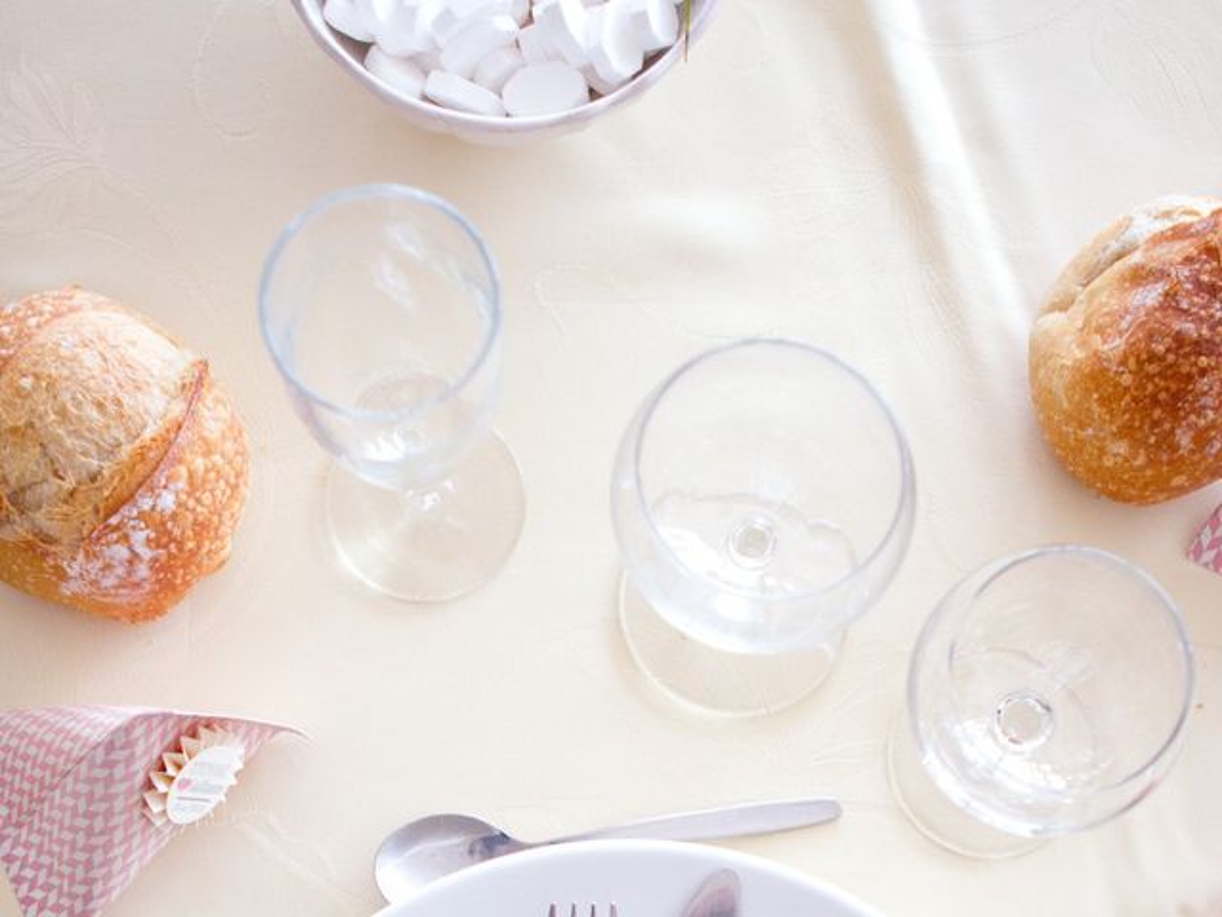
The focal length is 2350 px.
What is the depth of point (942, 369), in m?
0.82
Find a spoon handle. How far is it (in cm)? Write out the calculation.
Position in the image: (724, 822)
Edge pixels: (552, 841), (839, 807)
Apparent size = √((839 − 552)² + (841 − 807)²) = 289 px
True size ≈ 9.4 cm
Distance = focal length × true size ÷ apparent size = 2350 × 9.4 ÷ 289 = 76.4 cm
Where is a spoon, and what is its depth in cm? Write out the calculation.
Position in the image: (485, 841)
Edge pixels: (375, 860), (837, 807)
Apparent size = √((837 − 375)² + (860 − 807)²) = 465 px
True size ≈ 15.2 cm
Distance = focal length × true size ÷ apparent size = 2350 × 15.2 ÷ 465 = 76.8 cm
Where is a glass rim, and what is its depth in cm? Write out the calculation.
Position in the image: (1119, 566)
Edge pixels: (936, 608), (1192, 688)
Apparent size = √((1192 − 936)² + (688 − 608)²) = 268 px
True size ≈ 8.4 cm
Distance = focal length × true size ÷ apparent size = 2350 × 8.4 ÷ 268 = 73.7 cm
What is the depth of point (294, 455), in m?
0.81
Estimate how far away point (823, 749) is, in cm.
78.3
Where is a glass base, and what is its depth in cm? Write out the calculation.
Position in the image: (716, 667)
Edge pixels: (625, 639), (810, 692)
Apparent size = √((810 − 625)² + (692 − 639)²) = 192 px
True size ≈ 6.5 cm
Distance = focal length × true size ÷ apparent size = 2350 × 6.5 ÷ 192 = 79.6 cm
